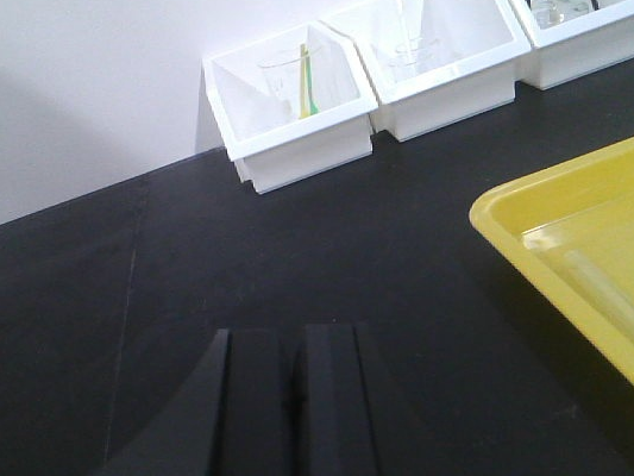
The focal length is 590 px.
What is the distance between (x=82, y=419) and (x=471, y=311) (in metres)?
0.262

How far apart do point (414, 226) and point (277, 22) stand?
39.3cm

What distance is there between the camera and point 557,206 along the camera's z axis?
1.364 ft

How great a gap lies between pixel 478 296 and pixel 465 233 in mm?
76

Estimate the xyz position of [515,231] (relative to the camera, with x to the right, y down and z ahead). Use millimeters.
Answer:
(136, -5, 413)

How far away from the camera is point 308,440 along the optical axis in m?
0.083

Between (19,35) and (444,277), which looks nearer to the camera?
(444,277)

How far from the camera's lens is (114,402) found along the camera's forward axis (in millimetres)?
394

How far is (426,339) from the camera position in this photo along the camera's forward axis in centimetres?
36.0

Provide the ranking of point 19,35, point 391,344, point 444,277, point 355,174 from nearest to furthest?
point 391,344 < point 444,277 < point 355,174 < point 19,35

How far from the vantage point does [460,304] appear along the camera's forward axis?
1.242ft

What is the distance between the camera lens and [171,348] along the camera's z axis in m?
0.428

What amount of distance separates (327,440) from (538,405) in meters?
0.248

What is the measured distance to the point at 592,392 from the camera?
0.975ft

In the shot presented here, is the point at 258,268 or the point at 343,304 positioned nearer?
the point at 343,304

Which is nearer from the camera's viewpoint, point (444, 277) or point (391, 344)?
point (391, 344)

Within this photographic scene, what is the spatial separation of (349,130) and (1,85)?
435 millimetres

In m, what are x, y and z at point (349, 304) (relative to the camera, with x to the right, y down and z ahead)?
(0.022, 0.046, 0.412)

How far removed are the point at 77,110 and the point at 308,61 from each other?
0.306 m

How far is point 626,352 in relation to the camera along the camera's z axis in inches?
10.68

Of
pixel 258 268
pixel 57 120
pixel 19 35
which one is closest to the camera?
pixel 258 268

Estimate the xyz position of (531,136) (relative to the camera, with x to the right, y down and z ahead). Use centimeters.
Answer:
(19.4, -9.3, 54.5)

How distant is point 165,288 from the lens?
504 millimetres
